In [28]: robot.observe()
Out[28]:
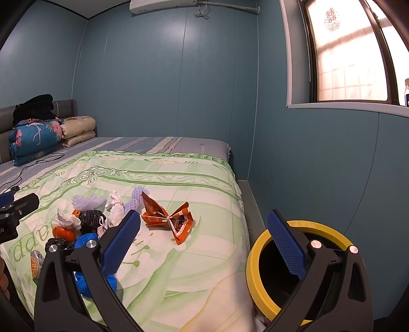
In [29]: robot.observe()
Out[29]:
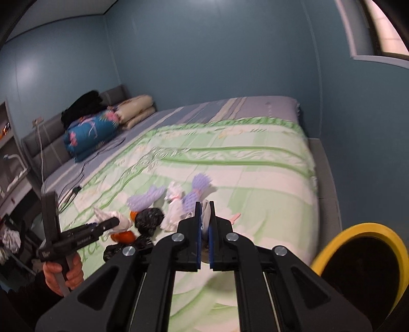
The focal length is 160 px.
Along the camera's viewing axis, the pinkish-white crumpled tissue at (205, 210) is 10.9 cm out.
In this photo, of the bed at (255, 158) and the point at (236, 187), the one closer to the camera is the point at (236, 187).
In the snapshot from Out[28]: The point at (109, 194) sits 45.6 cm from the camera.
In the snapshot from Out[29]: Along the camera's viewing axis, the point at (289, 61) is 106.7 cm out.
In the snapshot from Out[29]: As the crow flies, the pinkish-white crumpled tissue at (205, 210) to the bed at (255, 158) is 38.6 cm.
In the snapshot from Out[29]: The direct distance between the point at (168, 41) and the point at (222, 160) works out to 177.7 cm.
